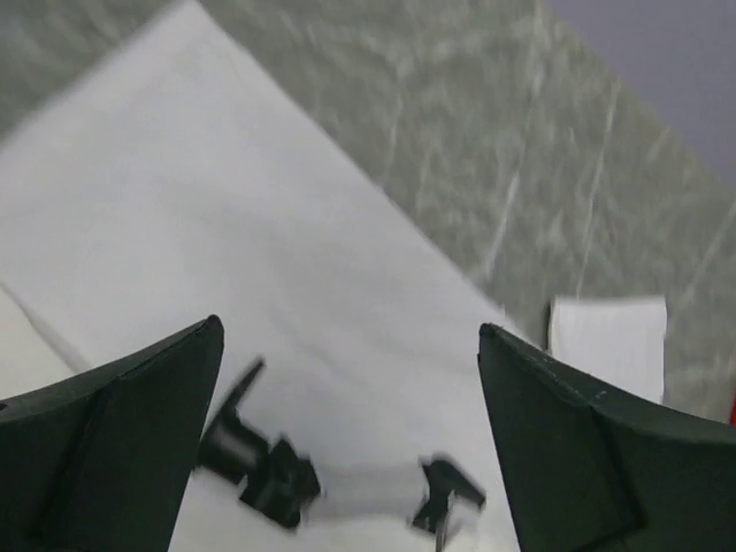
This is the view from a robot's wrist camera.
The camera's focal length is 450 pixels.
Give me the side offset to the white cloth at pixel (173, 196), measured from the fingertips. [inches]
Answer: 4.8 inches to the left.
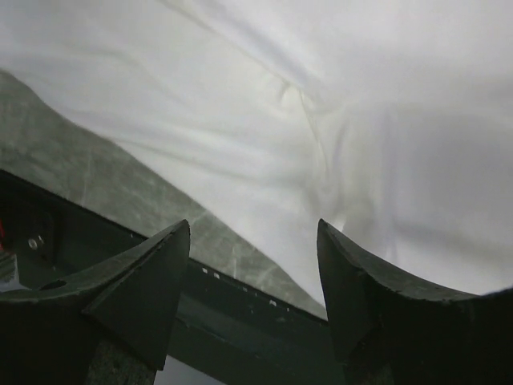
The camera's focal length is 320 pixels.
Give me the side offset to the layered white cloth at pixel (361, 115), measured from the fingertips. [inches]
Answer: 2.5 inches to the right.
